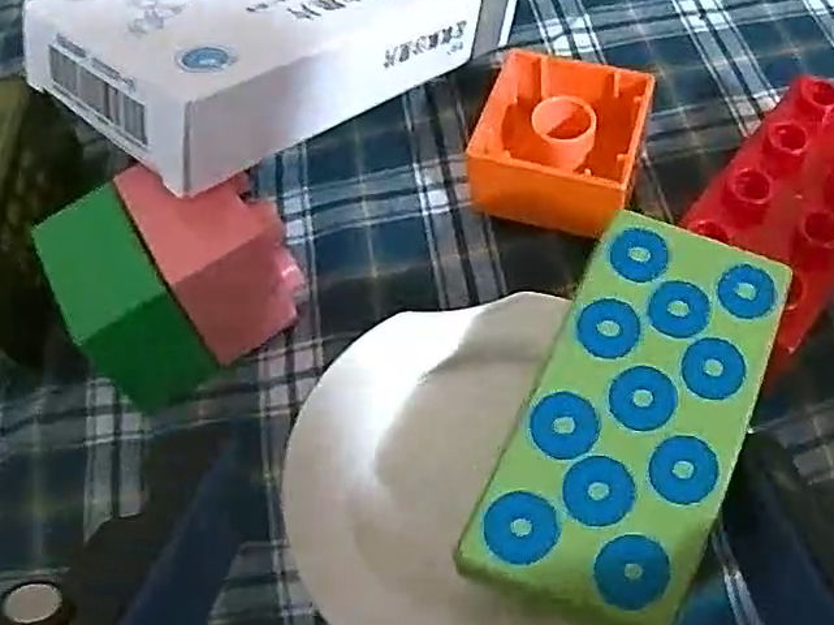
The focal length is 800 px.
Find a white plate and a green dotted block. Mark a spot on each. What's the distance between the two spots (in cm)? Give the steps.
White plate: at (402, 429), depth ≈ 12.0 cm
Green dotted block: at (597, 505), depth ≈ 9.9 cm
Difference across the image ≈ 2.8 cm
Depth difference = 12.0 − 9.9 = 2.1 cm
Straight-line distance = √(difference across the image² + depth difference²) = √(2.8² + 2.1²) = 3.5 cm
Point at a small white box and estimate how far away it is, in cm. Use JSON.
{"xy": [207, 59], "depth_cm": 13.4}
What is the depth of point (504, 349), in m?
0.13
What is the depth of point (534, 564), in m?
0.10
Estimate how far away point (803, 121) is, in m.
0.16
